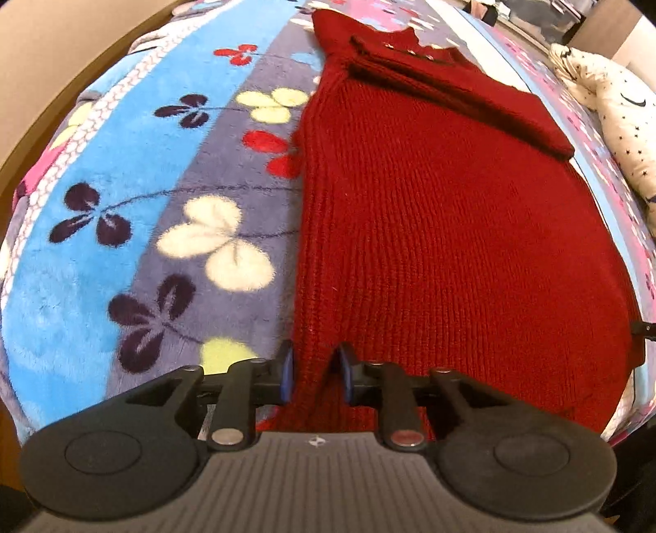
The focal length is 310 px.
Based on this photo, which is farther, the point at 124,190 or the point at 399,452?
the point at 124,190

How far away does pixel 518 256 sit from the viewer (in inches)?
9.21

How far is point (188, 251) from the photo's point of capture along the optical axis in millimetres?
176

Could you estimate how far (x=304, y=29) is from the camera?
364 mm

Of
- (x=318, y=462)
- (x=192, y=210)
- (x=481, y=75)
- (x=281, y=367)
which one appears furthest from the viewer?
(x=481, y=75)

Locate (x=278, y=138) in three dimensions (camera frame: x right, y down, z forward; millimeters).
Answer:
(-34, -112, 234)

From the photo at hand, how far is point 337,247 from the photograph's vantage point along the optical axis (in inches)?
7.13

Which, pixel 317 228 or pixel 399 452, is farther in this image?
pixel 317 228

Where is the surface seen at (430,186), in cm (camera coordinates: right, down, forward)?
(9.6, -7.6, 24.5)

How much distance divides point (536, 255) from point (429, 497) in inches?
11.12

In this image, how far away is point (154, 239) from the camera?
0.174 meters

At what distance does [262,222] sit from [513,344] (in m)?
0.204

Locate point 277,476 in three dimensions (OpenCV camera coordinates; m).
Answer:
(-0.008, 0.040, 0.050)

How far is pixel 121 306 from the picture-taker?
0.505 feet

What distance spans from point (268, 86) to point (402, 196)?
0.583 feet

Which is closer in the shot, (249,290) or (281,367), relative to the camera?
(281,367)

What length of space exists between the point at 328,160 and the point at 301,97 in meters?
0.115

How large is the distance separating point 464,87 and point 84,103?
0.453 m

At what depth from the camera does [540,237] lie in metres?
0.268

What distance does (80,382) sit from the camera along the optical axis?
13.2 cm

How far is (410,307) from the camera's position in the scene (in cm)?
18.6

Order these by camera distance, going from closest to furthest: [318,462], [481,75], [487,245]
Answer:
[318,462]
[487,245]
[481,75]

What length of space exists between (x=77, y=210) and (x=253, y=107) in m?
0.175
